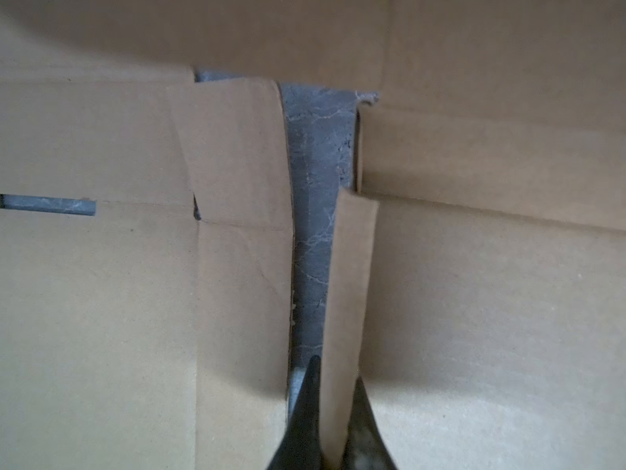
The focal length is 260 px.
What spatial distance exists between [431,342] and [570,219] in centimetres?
6.1

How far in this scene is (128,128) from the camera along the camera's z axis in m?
0.111

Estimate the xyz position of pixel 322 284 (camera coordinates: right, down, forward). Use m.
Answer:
(0.004, 0.018, 0.106)

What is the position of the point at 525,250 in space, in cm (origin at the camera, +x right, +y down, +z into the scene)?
(7.3, 0.5, 8.5)

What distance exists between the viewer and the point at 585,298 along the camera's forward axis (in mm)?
82

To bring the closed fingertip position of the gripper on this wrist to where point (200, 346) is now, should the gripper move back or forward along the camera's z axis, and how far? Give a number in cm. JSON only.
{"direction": "forward", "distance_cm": 2.0}

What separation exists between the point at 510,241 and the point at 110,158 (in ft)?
0.517

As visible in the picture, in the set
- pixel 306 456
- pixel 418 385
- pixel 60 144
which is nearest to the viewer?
pixel 306 456

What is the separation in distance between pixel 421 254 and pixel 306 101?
0.225 ft

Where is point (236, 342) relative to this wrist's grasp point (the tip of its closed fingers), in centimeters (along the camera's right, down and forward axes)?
(-3.7, -0.5, 1.7)

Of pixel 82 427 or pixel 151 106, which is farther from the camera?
pixel 82 427

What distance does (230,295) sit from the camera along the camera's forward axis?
11.1cm

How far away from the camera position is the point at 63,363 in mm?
132

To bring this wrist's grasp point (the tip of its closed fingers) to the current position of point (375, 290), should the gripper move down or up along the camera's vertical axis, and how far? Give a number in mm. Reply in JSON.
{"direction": "up", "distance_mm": 27}

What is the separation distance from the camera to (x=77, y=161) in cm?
11.9

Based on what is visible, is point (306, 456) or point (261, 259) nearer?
point (306, 456)

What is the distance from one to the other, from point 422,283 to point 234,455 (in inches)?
4.06

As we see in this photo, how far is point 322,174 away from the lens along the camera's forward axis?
0.100 meters

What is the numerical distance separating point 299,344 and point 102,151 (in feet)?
0.363

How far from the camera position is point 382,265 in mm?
97

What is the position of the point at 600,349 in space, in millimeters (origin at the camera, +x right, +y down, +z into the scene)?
(97, 36, 83)

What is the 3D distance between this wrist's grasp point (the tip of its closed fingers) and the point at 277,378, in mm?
27

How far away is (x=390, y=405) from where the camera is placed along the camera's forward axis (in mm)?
102

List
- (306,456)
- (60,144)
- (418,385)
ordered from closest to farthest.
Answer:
(306,456), (418,385), (60,144)

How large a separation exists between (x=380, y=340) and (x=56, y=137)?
15.7 cm

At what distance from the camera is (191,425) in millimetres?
121

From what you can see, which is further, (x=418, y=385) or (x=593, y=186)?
(x=418, y=385)
